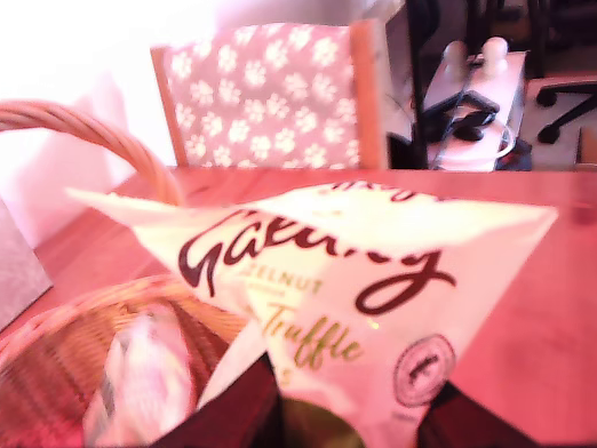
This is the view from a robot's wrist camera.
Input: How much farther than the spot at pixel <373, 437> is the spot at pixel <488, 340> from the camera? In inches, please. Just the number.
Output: 11.7
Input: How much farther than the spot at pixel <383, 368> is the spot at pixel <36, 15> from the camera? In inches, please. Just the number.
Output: 21.2
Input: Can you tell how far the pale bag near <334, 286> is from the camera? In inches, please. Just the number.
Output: 3.9
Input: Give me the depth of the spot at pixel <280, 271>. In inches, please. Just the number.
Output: 4.1
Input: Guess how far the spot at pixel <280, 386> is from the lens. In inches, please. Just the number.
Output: 3.9
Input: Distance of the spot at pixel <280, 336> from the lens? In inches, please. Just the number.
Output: 3.9
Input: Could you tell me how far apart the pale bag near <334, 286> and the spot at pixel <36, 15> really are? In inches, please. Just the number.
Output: 26.3
